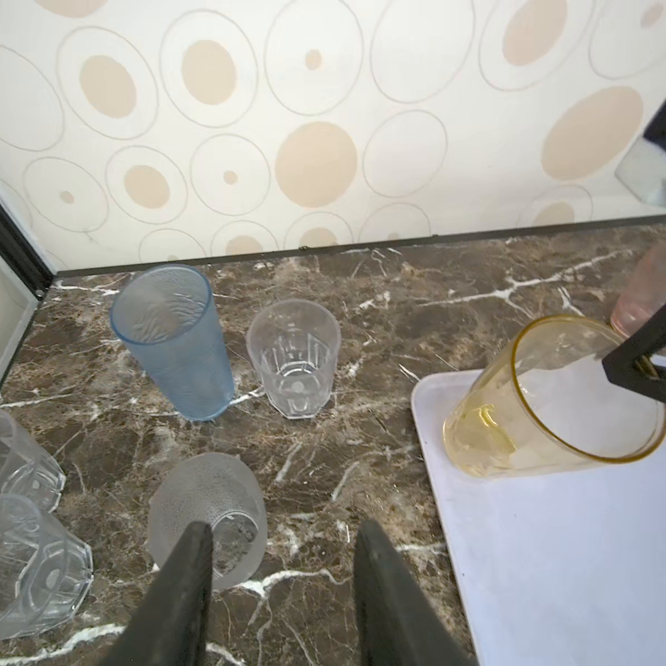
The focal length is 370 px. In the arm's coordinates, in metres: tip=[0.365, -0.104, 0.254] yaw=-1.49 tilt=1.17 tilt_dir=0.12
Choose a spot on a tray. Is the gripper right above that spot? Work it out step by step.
Tray: at (653, 560)
Where the gripper would land: (304, 631)
Offset right in the picture ≈ 0.265 m
Offset up in the picture ≈ 0.036 m
Picture right, in the arm's axes = (cos(yaw), sin(yaw)) = (cos(-1.49), sin(-1.49)) = (0.081, -0.997)
Picture up, in the arm's axes = (-sin(yaw), cos(yaw)) = (0.997, 0.081)
Move = offset right × picture right + offset up × picture up = 0.265 × (0.081, -0.997) + 0.036 × (0.997, 0.081) = (0.057, -0.261) m
New position = tip + move = (0.365, -0.104) + (0.057, -0.261) = (0.422, -0.365) m
Distance to move = √(0.057² + (-0.261)²) = 0.267 m
Lined up (within 0.02 m)? 0.267 ≥ 0.02, so no
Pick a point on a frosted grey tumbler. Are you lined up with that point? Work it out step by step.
Frosted grey tumbler: at (209, 491)
Where the gripper would land: (304, 631)
Offset right in the picture ≈ -0.059 m
Offset up in the picture ≈ 0.066 m
Picture right, in the arm's axes = (cos(yaw), sin(yaw)) = (cos(-1.49), sin(-1.49)) = (0.081, -0.997)
Picture up, in the arm's axes = (-sin(yaw), cos(yaw)) = (0.997, 0.081)
Move = offset right × picture right + offset up × picture up = -0.059 × (0.081, -0.997) + 0.066 × (0.997, 0.081) = (0.061, 0.064) m
New position = tip + move = (0.365, -0.104) + (0.061, 0.064) = (0.426, -0.040) m
Distance to move = √(0.061² + 0.064²) = 0.088 m
Lined up (within 0.02 m)? 0.088 ≥ 0.02, so no
